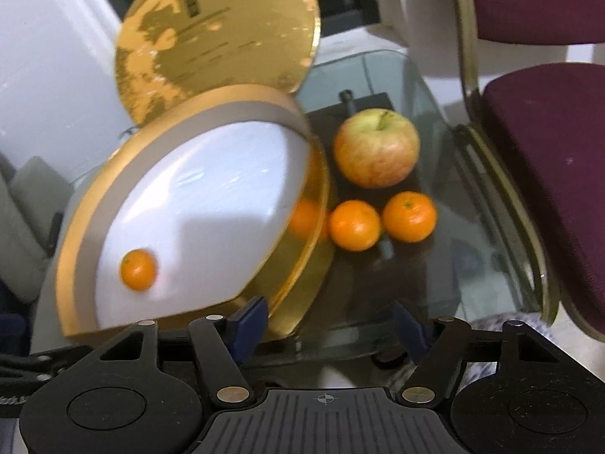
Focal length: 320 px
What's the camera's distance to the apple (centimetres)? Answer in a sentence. The z-distance from the camera to the apple is 26.0 centimetres.
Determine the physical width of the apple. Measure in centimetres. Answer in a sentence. Measured across, the apple comes to 7.9 centimetres.
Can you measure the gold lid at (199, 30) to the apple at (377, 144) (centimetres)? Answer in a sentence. A straight line from the gold lid at (199, 30) to the apple at (377, 144) would be 35.8 centimetres long.
